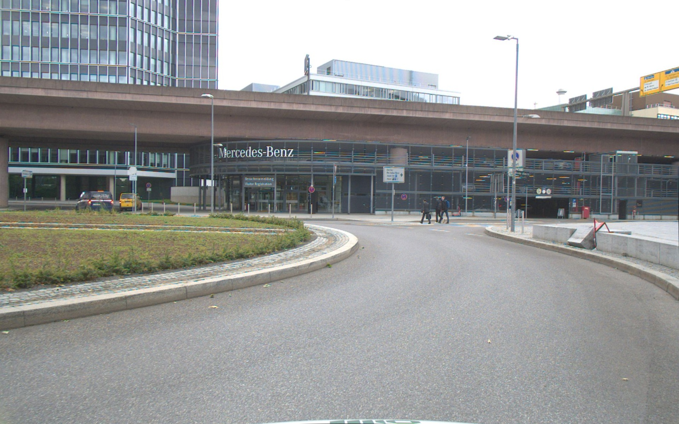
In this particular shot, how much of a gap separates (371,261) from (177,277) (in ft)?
17.9

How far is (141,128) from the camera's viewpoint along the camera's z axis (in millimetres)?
59661

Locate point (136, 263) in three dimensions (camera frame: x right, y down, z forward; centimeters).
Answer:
(-336, 84, 918)

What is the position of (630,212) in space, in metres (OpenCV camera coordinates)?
(33.97, 0.42, 67.93)

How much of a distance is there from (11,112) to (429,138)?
44356 mm

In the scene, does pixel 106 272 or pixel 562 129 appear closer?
pixel 106 272

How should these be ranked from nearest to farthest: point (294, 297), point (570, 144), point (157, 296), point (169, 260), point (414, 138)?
point (157, 296), point (294, 297), point (169, 260), point (414, 138), point (570, 144)

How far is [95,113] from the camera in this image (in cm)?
5878

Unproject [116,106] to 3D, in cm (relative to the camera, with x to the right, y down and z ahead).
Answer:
(-2312, -983, 5780)

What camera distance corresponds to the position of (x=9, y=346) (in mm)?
5576

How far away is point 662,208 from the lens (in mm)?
69153

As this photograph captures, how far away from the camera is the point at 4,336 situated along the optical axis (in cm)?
595

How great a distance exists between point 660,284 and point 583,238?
24.2ft

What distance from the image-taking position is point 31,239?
12.2m

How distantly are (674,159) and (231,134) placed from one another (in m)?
61.2

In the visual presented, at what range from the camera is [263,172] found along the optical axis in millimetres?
59248

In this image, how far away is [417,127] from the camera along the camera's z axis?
6654cm

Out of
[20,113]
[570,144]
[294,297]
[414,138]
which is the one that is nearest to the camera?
[294,297]

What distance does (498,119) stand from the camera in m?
64.6

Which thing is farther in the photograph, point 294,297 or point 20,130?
point 20,130

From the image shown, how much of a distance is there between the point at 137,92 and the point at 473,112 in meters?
35.6

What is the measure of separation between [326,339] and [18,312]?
3.37m

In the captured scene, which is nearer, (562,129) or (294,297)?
(294,297)
